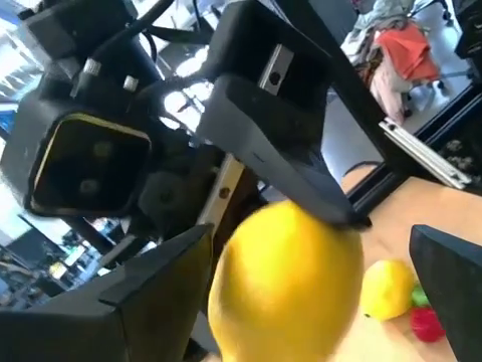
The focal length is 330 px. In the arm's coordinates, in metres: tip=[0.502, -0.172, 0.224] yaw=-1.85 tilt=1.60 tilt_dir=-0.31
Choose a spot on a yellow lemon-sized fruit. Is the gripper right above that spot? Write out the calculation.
Yellow lemon-sized fruit: at (389, 278)
Where the gripper would land: (317, 241)
Offset right in the image ≈ -0.016 m, after correcting for the viewing angle (in raw pixels, the point is right of the landing spot)
Offset up in the image ≈ 0.191 m, after correcting for the viewing angle (in raw pixels, the point is below the landing spot)
Image right, in the arm's axes = (cos(yaw), sin(yaw)) = (cos(-1.85), sin(-1.85)) = (-0.276, -0.961)
Image up, in the arm's axes = (-sin(yaw), cos(yaw)) = (0.961, -0.276)
Move = offset right · image right + offset up · image up = -0.016 · (-0.276, -0.961) + 0.191 · (0.961, -0.276) = (0.188, -0.037) m
Target = tip + move = (0.502, -0.172) + (0.188, -0.037) = (0.690, -0.209) m
Distance to move = √(0.188² + (-0.037)²) = 0.192 m
Lined up (within 0.02 m)? 0.192 ≥ 0.02, so no
